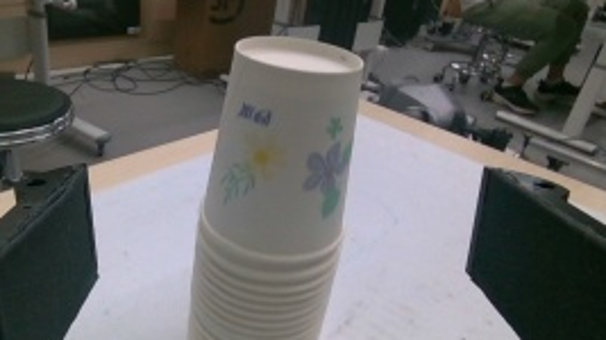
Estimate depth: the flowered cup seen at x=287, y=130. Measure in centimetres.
19.0
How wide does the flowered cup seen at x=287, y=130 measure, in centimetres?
5.6
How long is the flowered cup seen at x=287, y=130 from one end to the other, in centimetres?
9.0
